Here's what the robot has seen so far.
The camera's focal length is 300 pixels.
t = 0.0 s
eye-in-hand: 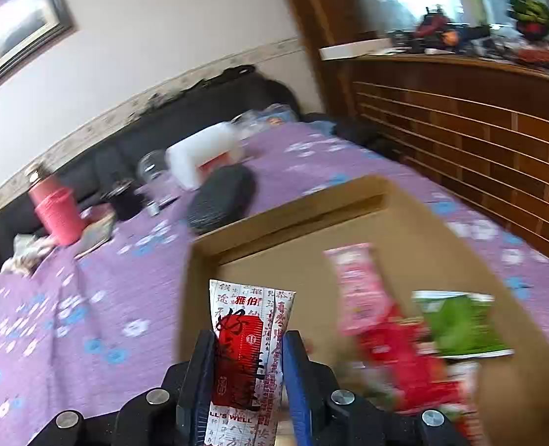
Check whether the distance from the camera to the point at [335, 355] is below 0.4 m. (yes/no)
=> Yes.
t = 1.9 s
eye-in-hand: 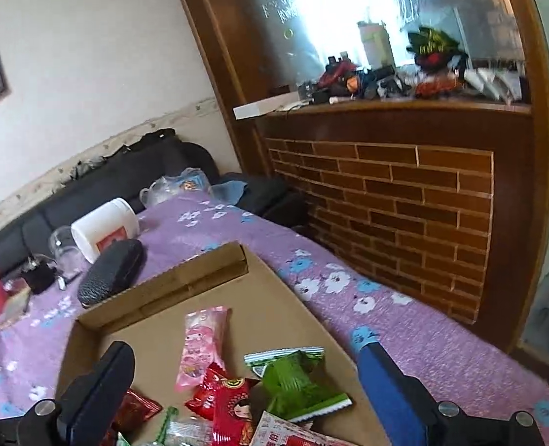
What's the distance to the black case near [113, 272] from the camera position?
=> Approximately 0.357 m.
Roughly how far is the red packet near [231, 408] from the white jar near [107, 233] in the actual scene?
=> Approximately 0.420 m.
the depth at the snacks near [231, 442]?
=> Approximately 0.128 m.
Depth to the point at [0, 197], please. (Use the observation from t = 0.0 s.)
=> Approximately 1.309 m.
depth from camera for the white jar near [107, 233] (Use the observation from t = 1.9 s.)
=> Approximately 0.463 m.
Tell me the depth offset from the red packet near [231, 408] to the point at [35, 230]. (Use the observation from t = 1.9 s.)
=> Approximately 1.006 m.
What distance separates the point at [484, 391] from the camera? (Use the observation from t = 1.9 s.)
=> Approximately 0.130 m.
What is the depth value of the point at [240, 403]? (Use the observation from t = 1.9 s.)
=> Approximately 0.151 m.
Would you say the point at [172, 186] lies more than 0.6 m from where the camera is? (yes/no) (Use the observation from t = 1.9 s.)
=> Yes.
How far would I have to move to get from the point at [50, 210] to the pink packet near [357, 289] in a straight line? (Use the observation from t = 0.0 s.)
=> Approximately 0.575 m.
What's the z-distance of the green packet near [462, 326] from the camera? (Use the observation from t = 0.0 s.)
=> Approximately 0.141 m.
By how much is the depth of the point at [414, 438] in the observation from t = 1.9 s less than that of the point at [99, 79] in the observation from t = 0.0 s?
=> 1.275 m.
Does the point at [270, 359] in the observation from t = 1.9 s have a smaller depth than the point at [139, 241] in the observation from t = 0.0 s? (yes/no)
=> Yes.
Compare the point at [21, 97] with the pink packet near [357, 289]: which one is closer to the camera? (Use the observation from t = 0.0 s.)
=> The pink packet near [357, 289].
